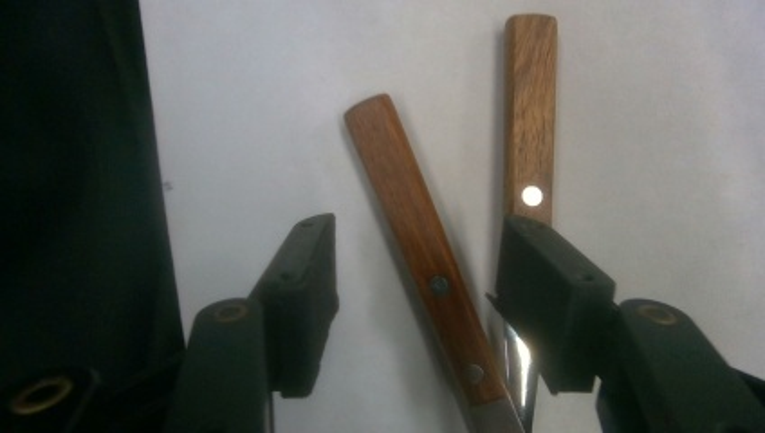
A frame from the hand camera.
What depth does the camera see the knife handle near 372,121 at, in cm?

12.2 cm

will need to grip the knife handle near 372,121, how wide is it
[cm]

1.3 cm

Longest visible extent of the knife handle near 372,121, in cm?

9.7 cm

